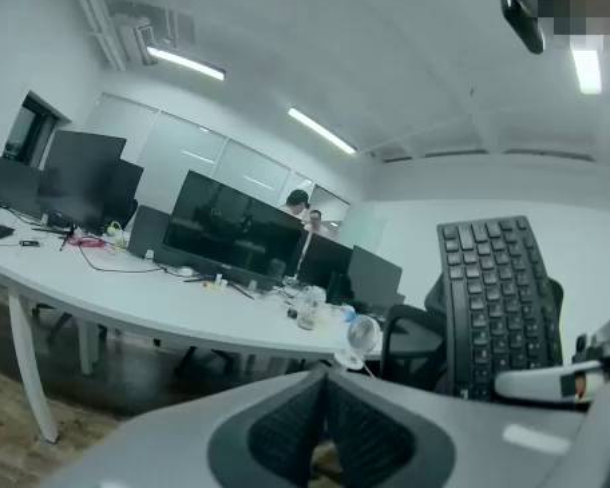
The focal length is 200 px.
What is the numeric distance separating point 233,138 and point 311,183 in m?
1.62

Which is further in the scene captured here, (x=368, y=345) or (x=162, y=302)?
(x=368, y=345)

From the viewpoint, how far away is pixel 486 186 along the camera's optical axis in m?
2.32

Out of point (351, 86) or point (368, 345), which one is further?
point (351, 86)

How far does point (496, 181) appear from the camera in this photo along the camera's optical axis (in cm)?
220.7

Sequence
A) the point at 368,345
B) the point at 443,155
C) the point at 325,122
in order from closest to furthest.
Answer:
1. the point at 368,345
2. the point at 443,155
3. the point at 325,122

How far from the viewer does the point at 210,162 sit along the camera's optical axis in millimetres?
3122

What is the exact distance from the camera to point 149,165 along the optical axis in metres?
2.72

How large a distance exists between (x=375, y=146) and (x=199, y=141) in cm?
281.8

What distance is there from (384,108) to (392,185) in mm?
1479

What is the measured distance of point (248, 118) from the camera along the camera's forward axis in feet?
10.91

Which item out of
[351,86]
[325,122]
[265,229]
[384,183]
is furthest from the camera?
[384,183]

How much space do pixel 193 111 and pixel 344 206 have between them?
3389 mm

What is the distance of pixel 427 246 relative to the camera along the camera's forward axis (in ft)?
9.01

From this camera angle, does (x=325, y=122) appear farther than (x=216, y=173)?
Yes

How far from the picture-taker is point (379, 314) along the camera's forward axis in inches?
58.03

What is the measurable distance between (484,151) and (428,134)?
997 mm

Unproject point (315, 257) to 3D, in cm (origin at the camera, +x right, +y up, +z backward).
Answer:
(7.4, -9.9, -149.7)

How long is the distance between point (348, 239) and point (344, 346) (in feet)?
11.56

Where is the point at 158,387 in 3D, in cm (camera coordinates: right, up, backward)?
(-92.8, -84.0, -91.2)

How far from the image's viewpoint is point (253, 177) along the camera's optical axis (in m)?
3.49

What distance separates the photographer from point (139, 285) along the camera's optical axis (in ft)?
1.99

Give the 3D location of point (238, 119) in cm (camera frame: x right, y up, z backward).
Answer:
(-116.2, 218.9, -326.8)
